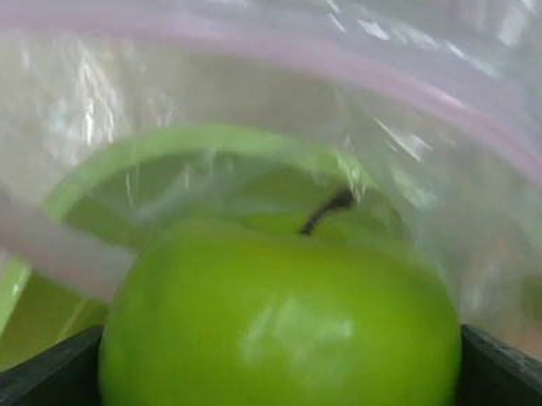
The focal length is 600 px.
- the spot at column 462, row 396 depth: 115 millimetres
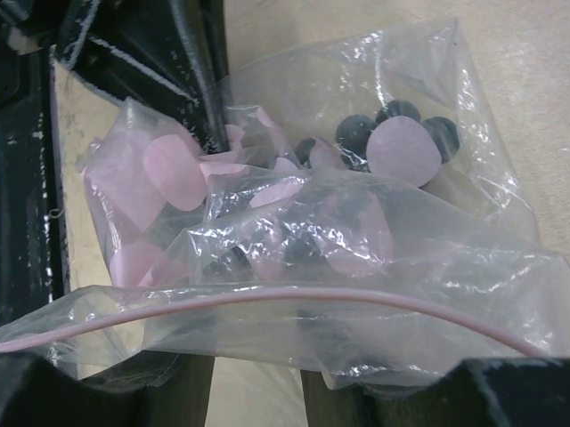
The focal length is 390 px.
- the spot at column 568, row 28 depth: 183 millimetres
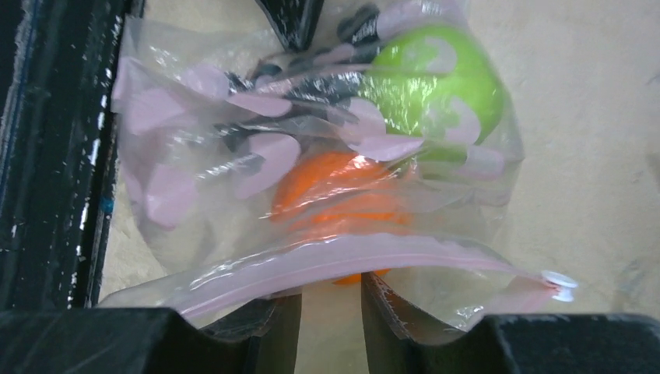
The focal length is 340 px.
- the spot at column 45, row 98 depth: 238 millimetres
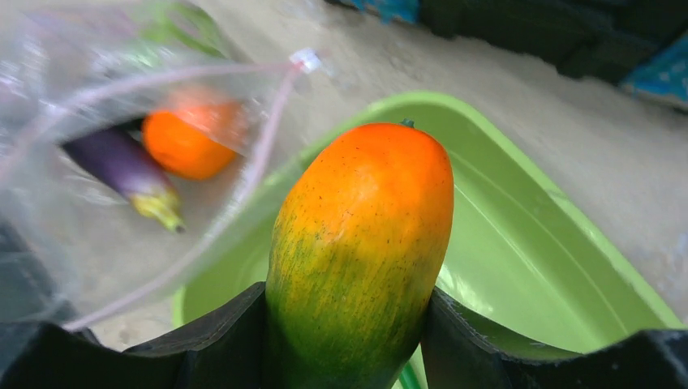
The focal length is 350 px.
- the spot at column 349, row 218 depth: 96 millimetres
